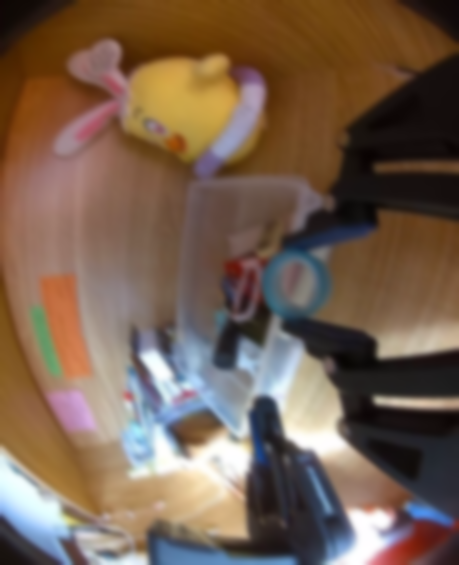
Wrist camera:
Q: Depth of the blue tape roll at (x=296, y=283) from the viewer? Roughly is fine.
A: 16 cm
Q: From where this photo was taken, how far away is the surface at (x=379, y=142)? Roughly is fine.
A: 5 cm
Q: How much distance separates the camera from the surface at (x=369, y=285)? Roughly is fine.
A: 16 cm
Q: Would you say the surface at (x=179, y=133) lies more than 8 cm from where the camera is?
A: yes
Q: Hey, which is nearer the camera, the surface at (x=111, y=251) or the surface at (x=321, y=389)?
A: the surface at (x=321, y=389)
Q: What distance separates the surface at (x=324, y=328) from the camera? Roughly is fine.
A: 9 cm
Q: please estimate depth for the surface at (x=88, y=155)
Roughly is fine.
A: 21 cm
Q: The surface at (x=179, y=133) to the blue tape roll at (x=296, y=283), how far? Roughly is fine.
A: 19 cm
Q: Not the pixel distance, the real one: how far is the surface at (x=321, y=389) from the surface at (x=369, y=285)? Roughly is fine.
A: 12 cm
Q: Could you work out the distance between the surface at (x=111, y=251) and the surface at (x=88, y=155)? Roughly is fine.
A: 15 cm
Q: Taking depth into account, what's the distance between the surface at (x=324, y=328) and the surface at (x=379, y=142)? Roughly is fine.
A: 8 cm
